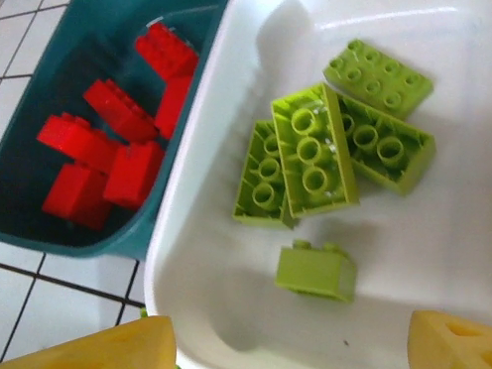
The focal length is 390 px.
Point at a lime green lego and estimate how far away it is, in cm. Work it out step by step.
Position in the image: (323, 273)
Edge pixels: (278, 261), (355, 275)
Size in pixels = √((355 - 278)² + (275 - 261)²) = 78 px
Actual size ≈ 4.0 cm
Depth = focal length × actual size / size in pixels = 390 × 4.0 / 78 = 20.0 cm
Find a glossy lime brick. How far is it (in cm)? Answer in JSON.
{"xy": [363, 71], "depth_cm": 24.1}
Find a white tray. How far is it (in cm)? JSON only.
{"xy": [464, 246], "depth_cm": 19.2}
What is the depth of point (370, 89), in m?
0.233
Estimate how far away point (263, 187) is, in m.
0.227
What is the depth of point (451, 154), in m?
0.211
